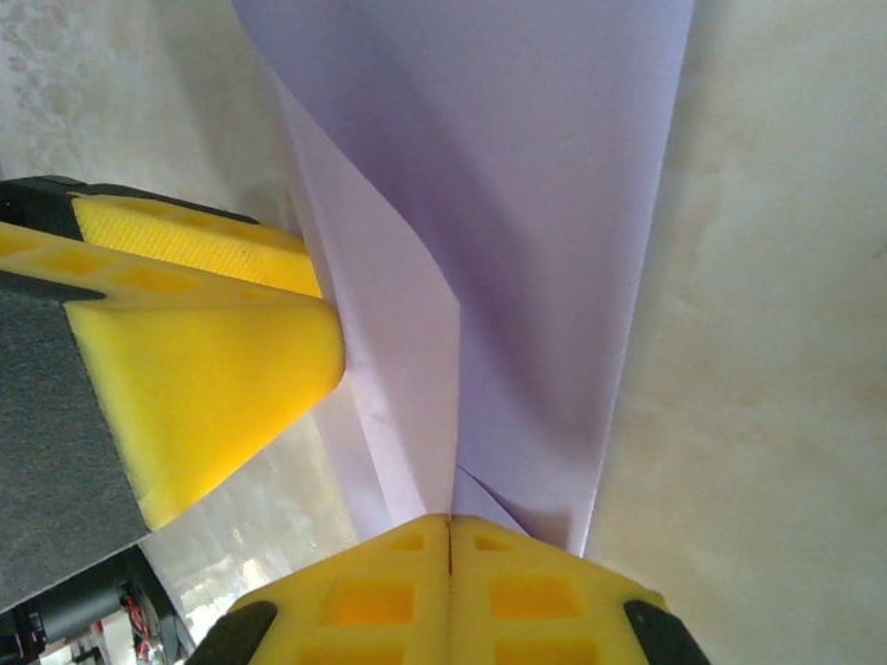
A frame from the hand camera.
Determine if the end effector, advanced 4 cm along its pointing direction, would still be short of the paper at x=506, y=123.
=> No.
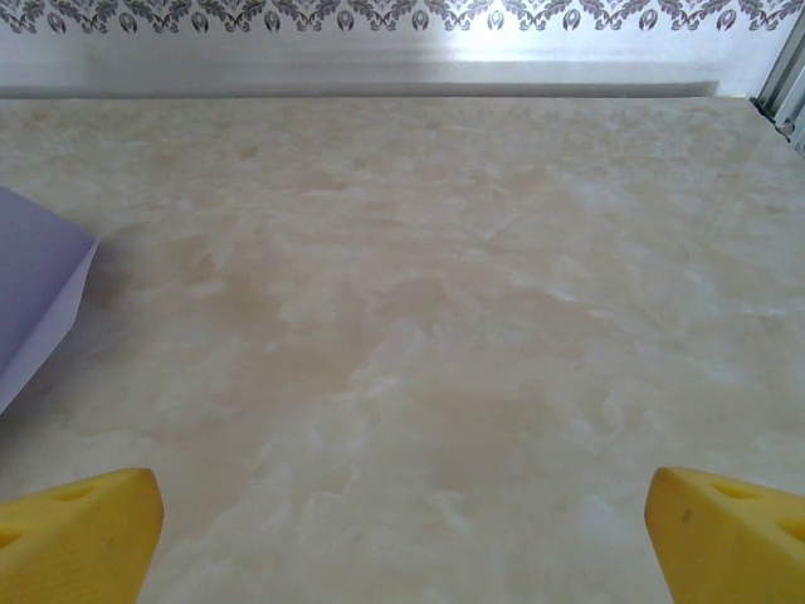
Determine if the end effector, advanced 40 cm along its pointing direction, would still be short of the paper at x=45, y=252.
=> No.
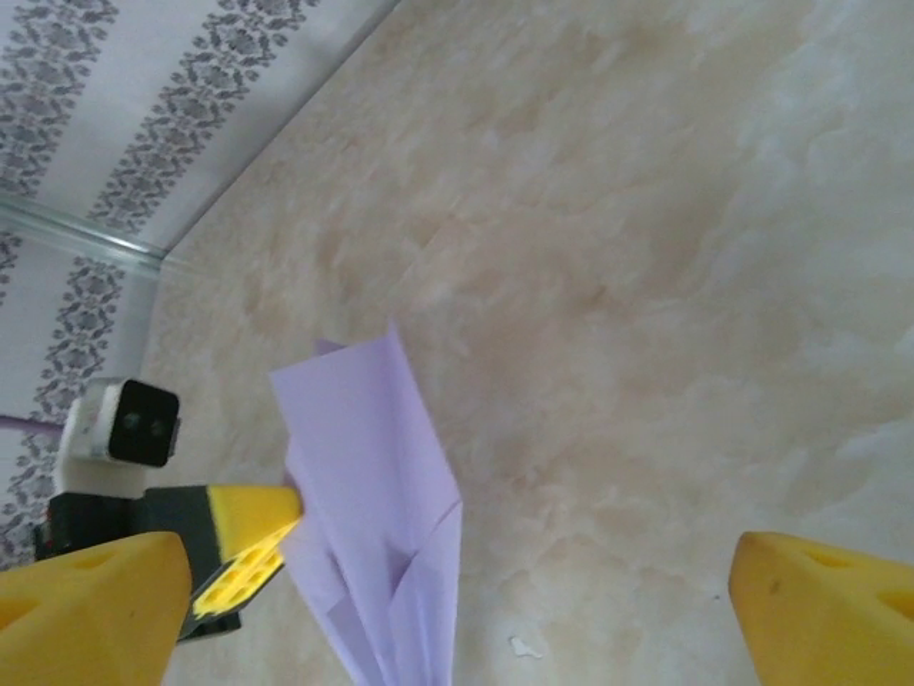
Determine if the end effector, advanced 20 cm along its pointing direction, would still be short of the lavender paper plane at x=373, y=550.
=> No.
